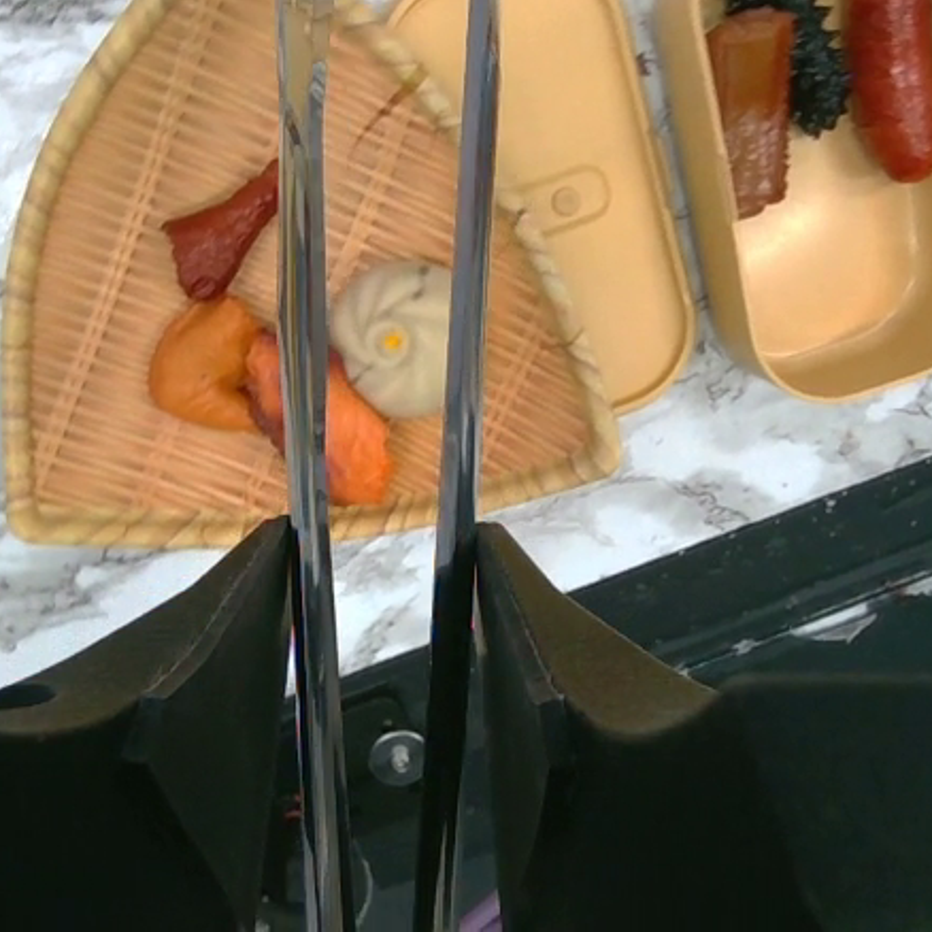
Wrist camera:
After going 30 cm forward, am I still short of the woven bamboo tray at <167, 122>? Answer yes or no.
No.
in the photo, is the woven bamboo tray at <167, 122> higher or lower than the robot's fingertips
Higher.
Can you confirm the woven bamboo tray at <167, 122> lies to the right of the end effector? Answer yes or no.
No.
